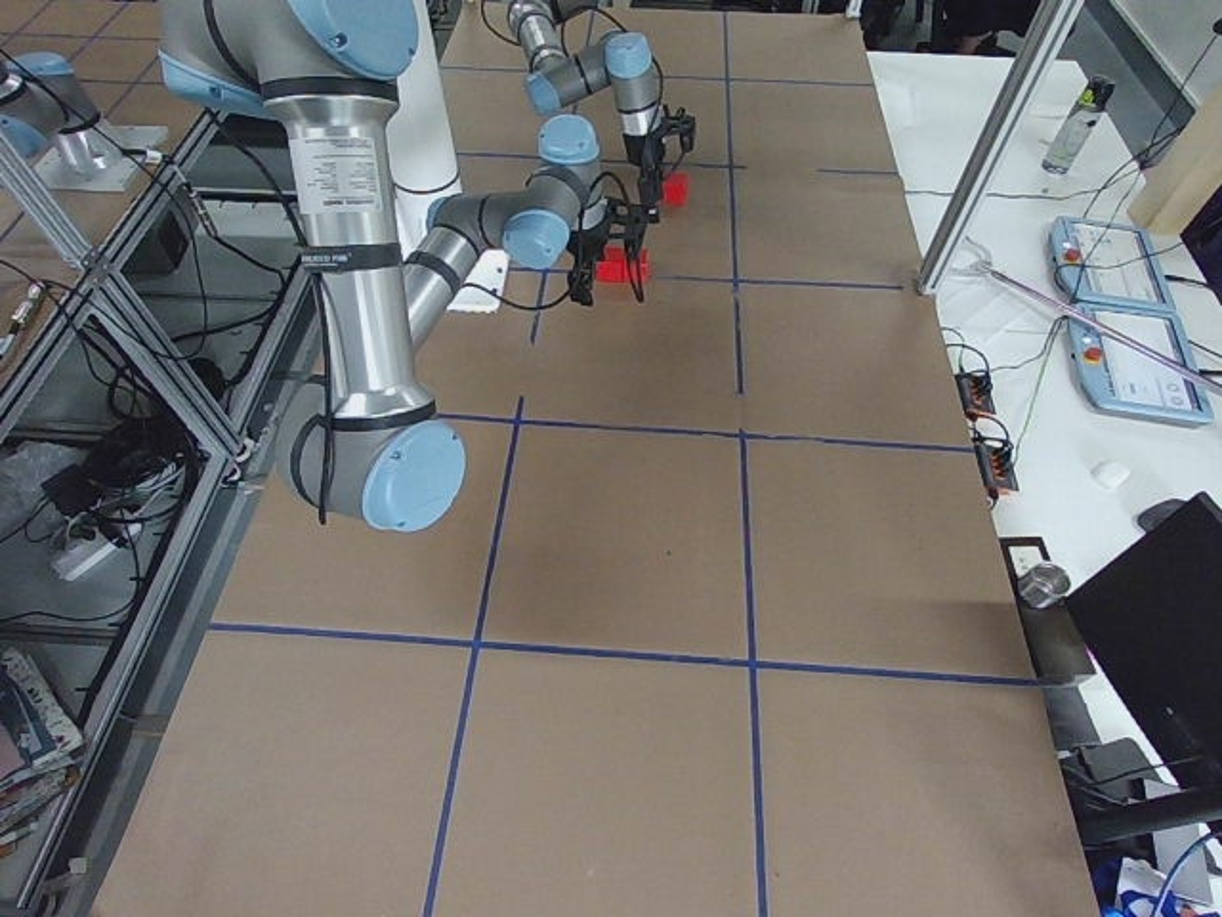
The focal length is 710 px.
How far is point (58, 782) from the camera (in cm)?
154.5
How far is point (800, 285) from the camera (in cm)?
146.1
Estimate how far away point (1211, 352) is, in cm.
149.3
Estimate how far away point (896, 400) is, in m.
1.29
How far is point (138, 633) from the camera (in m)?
1.78
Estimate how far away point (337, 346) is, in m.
0.67
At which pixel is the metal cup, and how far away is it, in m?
(1039, 583), 1.085 m
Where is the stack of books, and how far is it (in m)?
(41, 746), 1.533 m
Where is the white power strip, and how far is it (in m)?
(84, 556), 1.877 m
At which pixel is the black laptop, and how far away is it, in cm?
(1150, 614), 85.8 cm
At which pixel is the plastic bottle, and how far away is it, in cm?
(1093, 102), 172.0 cm
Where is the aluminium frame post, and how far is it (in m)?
(1045, 42), 1.031 m
